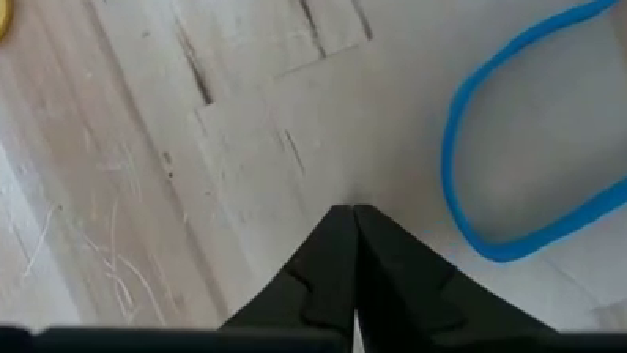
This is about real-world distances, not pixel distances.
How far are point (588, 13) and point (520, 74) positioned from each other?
16 mm

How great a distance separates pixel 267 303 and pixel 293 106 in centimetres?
4.9

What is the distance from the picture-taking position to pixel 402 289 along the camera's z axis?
0.070 metres

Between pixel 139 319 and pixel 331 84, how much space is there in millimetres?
69

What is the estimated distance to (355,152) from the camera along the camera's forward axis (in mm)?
105

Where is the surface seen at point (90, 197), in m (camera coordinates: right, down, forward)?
(-0.050, 0.005, 0.114)

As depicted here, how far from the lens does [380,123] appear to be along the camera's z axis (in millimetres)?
103

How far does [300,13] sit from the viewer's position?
0.329 feet

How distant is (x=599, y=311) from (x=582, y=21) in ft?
0.191

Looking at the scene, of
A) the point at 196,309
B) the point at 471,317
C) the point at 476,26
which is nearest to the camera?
the point at 471,317

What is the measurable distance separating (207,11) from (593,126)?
80mm

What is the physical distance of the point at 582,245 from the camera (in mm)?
104

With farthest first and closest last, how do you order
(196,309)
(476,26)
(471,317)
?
(196,309) → (476,26) → (471,317)

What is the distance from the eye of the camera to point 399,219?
107mm

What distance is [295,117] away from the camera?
10.5 centimetres

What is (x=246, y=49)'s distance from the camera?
0.338 ft

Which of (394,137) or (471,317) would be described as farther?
(394,137)

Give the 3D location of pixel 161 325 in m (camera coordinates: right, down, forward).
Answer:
(-0.035, 0.034, 0.119)

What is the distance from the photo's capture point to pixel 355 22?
0.326ft

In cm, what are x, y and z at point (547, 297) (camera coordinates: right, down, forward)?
(4.8, 2.5, 10.7)

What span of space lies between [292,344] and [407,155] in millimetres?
73

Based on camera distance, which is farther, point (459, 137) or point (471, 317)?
point (459, 137)

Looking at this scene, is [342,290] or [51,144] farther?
[51,144]
